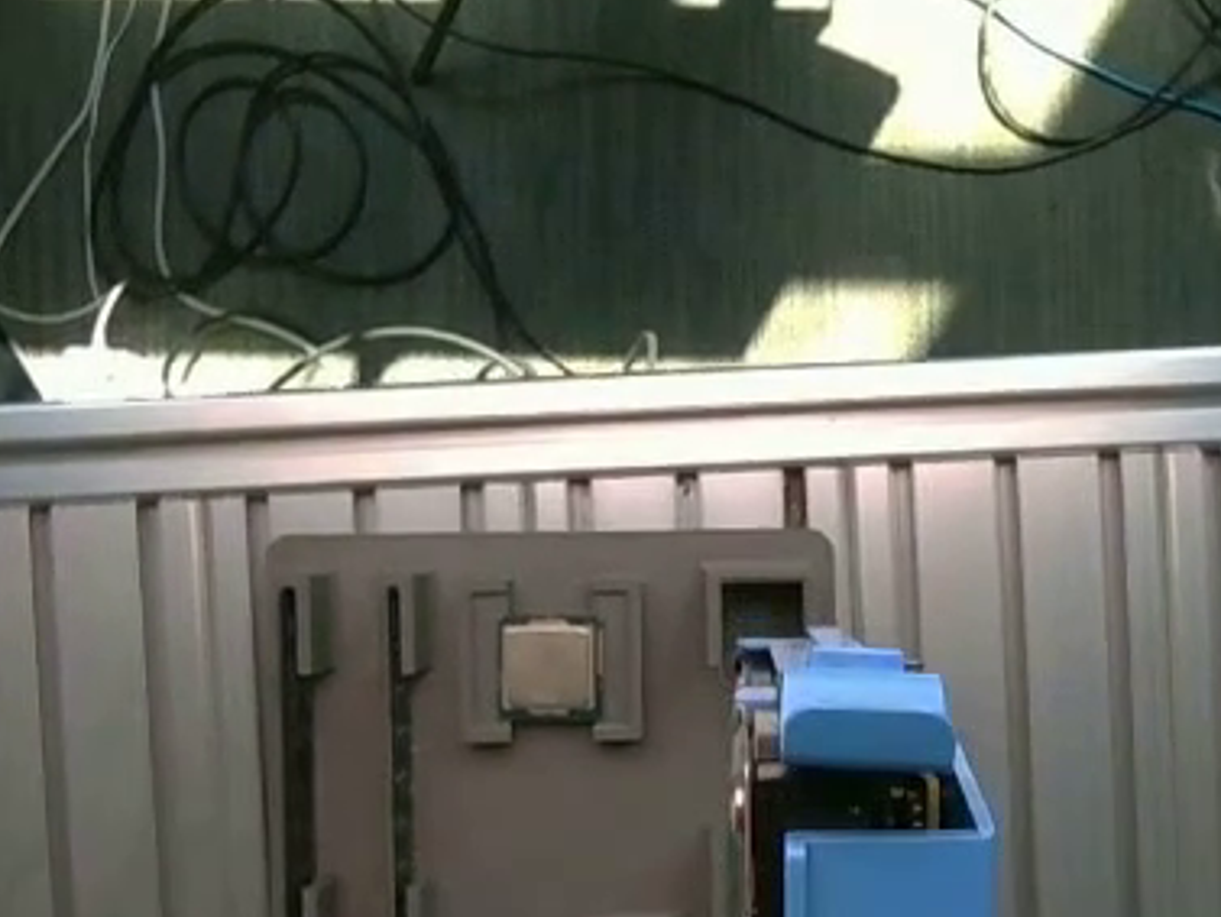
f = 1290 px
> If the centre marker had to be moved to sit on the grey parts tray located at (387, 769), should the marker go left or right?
left
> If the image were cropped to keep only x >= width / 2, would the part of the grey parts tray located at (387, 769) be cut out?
yes
